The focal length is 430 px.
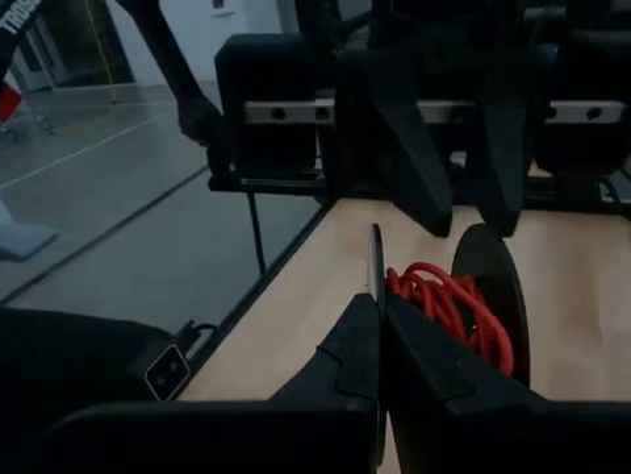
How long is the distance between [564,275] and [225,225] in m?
2.111

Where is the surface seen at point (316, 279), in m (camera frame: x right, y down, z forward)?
(0.002, 0.055, 0.549)

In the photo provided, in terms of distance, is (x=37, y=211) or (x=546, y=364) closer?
(x=546, y=364)

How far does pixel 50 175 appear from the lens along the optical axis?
3.684 m

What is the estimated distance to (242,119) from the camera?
0.614 feet

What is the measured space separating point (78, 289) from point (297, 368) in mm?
2041

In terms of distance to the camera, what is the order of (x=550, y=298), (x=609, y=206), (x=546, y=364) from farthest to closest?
(x=609, y=206), (x=550, y=298), (x=546, y=364)

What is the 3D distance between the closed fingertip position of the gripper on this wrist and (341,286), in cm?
42.3

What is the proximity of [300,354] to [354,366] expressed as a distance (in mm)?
392

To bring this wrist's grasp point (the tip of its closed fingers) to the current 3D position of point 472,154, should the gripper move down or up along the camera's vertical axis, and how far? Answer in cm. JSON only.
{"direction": "up", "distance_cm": 5.3}

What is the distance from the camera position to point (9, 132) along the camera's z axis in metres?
4.898

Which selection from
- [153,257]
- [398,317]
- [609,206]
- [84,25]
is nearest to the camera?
[398,317]

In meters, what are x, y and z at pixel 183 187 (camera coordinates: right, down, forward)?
(-0.907, -0.340, 3.007)

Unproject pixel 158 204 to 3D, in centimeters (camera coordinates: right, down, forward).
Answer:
(-100.7, -20.6, 280.9)

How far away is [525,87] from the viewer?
159 millimetres

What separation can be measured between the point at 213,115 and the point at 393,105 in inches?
26.85

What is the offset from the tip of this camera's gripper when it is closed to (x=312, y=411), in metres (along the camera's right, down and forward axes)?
(-0.017, -0.005, -0.073)

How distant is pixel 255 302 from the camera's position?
1.742 feet

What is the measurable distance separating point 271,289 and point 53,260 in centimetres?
230.8

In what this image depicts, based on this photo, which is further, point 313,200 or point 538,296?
point 313,200

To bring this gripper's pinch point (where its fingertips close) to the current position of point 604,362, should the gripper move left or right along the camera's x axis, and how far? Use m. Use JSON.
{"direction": "right", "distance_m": 0.243}

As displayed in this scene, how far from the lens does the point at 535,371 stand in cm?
37.3

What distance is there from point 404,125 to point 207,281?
1.934 metres

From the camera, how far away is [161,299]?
1.937 m

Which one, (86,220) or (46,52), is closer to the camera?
(86,220)

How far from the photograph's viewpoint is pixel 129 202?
293.2 centimetres

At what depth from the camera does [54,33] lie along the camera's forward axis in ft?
17.609
